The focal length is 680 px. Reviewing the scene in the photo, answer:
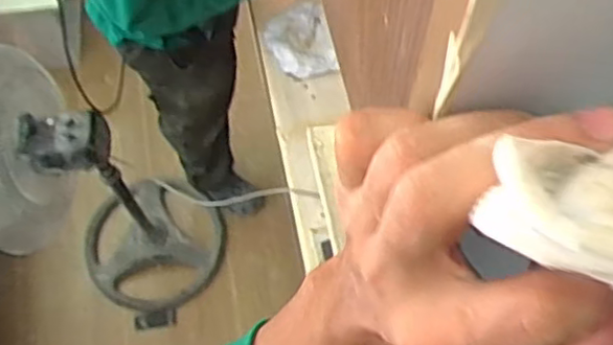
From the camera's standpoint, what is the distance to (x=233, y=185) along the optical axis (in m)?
2.020

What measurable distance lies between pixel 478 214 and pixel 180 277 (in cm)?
172.7

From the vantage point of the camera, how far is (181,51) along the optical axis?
4.118 ft

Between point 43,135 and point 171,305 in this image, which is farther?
point 171,305

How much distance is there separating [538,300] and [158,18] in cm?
93.2

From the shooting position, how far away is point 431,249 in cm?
18.4

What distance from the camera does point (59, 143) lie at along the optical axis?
3.841ft

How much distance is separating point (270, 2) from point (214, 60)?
22.7 cm

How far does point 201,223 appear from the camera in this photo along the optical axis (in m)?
1.875

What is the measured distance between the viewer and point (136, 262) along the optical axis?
1.800 metres

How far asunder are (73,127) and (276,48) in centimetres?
41.0

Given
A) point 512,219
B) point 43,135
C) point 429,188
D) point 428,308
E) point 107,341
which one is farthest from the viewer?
point 107,341

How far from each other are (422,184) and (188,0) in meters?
0.929

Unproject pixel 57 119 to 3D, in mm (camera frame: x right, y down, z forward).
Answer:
(-431, -91, 1172)

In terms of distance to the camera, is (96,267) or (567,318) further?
(96,267)

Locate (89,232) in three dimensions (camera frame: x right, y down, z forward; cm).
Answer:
(-56.9, 15.7, 178.6)

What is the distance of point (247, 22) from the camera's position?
4.850ft

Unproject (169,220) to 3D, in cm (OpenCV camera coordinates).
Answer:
(-37.8, 13.1, 188.5)

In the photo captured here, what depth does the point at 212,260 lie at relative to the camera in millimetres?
1844

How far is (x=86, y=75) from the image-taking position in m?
2.191

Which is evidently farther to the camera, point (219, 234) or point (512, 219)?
point (219, 234)

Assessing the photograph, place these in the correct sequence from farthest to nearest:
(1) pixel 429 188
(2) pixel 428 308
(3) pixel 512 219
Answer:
(2) pixel 428 308, (1) pixel 429 188, (3) pixel 512 219

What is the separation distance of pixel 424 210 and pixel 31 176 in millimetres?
1155
